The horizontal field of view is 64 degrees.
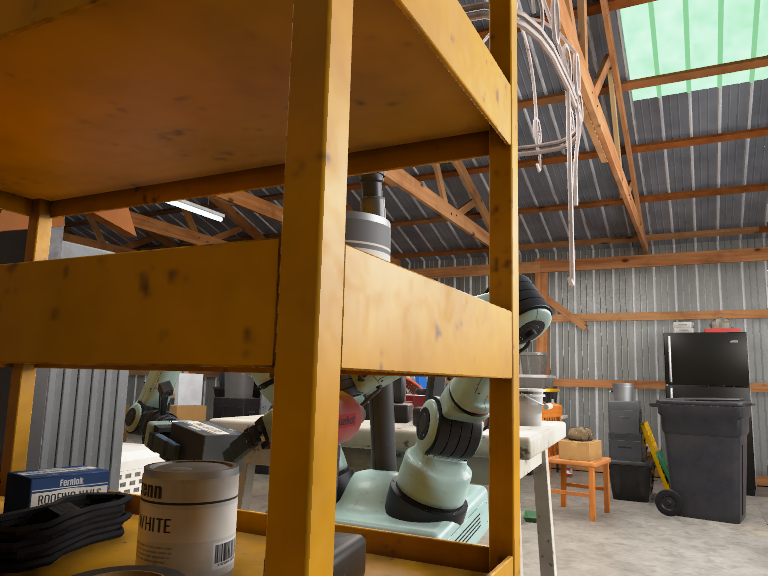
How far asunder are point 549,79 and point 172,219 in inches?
238.05

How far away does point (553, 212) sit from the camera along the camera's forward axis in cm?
752.8

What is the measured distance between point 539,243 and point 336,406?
808.1cm

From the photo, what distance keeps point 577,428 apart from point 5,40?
17.127ft

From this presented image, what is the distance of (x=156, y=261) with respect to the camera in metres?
0.426

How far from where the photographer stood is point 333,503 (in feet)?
1.202

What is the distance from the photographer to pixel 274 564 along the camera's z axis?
13.74 inches

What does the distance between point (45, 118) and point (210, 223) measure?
8749mm

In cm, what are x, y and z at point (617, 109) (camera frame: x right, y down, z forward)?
(219.9, -168.1, 584.0)

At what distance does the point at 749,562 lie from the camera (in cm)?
389.4

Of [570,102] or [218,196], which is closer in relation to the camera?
[570,102]

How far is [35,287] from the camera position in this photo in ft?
1.578

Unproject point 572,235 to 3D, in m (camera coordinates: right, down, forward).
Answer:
(0.547, -0.152, 1.798)

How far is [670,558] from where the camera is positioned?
3939 mm

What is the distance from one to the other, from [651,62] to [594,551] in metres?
3.956

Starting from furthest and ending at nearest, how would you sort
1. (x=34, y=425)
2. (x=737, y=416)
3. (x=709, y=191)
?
(x=709, y=191) > (x=737, y=416) > (x=34, y=425)

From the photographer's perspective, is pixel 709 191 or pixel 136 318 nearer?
pixel 136 318

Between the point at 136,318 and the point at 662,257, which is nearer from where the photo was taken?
the point at 136,318

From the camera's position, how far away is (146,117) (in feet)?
2.644

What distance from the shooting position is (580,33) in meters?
3.853

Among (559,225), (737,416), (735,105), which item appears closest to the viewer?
(737,416)

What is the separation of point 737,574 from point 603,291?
186.16 inches

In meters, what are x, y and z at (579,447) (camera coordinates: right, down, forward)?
(1.609, 1.313, 5.103)
